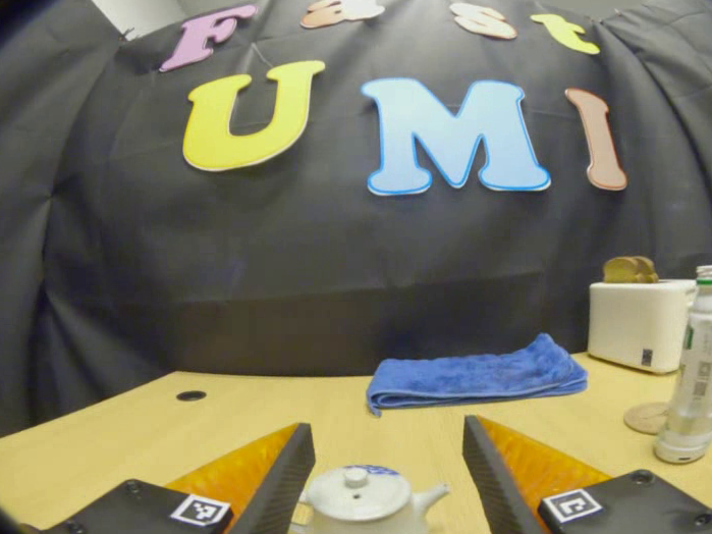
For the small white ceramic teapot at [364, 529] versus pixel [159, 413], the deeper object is pixel [159, 413].
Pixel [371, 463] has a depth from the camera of 28.6 cm.
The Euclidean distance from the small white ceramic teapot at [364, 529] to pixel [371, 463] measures 20.1 cm.
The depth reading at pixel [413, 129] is 60.2 cm.
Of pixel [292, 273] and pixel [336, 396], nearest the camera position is pixel [336, 396].
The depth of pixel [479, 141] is 59.1 cm.
